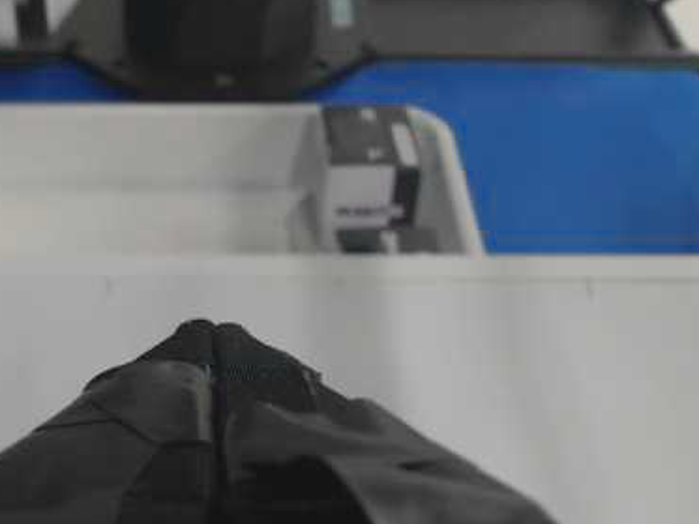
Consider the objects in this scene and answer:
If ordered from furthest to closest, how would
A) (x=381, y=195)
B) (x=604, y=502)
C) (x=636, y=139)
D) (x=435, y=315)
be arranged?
(x=636, y=139)
(x=381, y=195)
(x=435, y=315)
(x=604, y=502)

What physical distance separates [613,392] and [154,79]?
0.372 meters

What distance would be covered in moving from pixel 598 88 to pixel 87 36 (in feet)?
1.055

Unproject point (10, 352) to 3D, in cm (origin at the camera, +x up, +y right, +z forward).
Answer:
(-3.5, -13.1, 45.3)

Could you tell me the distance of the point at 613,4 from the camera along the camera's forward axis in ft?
2.813

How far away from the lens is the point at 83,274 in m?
0.494

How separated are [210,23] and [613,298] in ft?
1.073

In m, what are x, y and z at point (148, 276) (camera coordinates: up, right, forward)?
(-0.006, -0.084, 0.497)

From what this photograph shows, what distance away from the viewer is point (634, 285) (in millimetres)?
508

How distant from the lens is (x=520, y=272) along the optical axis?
50.8cm

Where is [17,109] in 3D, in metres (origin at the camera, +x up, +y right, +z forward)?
(0.083, -0.180, 0.639)

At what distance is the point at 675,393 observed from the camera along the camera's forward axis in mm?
462

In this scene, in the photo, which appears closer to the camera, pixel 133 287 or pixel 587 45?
pixel 133 287

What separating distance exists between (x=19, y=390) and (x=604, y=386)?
8.74 inches

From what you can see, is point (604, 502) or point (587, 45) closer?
point (604, 502)

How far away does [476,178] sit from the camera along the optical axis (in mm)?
670

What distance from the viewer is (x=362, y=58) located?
755 millimetres

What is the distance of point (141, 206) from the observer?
643mm

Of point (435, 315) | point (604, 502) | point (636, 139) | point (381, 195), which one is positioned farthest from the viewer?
point (636, 139)

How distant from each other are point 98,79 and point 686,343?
40.6 centimetres

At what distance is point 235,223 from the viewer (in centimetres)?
63.5

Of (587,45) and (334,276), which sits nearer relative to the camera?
(334,276)

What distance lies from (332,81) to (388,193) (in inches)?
5.86
